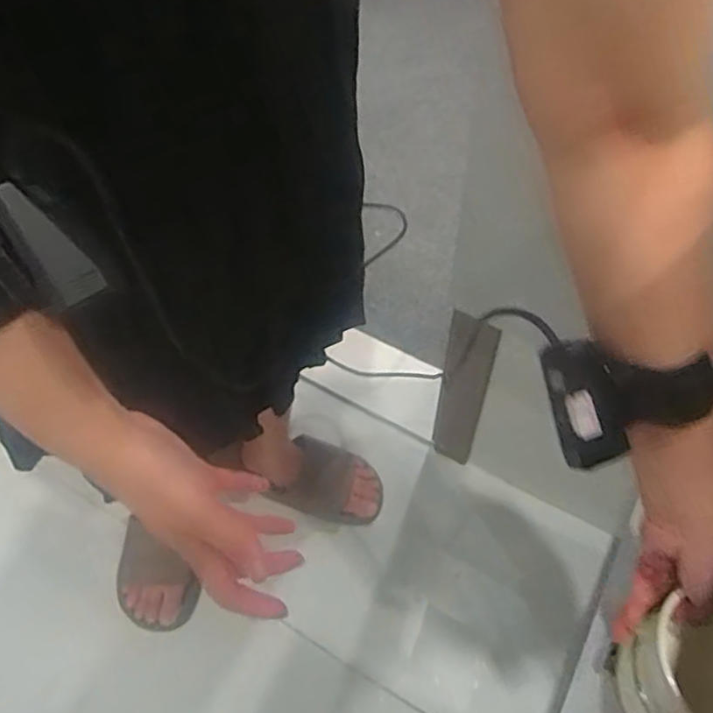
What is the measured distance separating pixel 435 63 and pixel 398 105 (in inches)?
16.72

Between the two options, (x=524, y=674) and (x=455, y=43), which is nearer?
(x=524, y=674)

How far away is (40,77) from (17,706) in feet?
2.579

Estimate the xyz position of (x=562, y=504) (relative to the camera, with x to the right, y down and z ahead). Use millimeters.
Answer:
(320, 229, 959)

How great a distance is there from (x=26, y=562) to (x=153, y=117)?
2.481 ft

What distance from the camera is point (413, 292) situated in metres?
1.283

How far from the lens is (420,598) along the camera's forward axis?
0.898 meters

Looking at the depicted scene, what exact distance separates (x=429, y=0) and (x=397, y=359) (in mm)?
1387

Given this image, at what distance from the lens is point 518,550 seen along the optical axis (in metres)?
0.930

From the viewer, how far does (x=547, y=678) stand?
0.825 metres

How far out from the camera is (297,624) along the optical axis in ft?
2.834

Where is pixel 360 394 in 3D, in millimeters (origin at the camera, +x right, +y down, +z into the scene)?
(9, 62, 1052)

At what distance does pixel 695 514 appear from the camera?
35.2 centimetres

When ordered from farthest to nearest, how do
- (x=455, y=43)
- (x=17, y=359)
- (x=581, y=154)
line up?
(x=455, y=43) → (x=17, y=359) → (x=581, y=154)

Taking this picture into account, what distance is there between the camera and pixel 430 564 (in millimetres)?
926

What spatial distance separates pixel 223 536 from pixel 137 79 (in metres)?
0.285

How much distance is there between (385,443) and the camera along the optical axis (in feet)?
3.356

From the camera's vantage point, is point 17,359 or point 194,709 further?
point 194,709

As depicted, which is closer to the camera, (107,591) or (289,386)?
(289,386)

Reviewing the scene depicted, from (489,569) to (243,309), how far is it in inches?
21.64

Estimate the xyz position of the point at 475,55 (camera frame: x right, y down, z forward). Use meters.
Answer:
(0.373, -0.939, 1.935)

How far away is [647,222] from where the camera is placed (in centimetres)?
29.4

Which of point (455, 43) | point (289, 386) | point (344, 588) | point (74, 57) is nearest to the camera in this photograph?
point (74, 57)
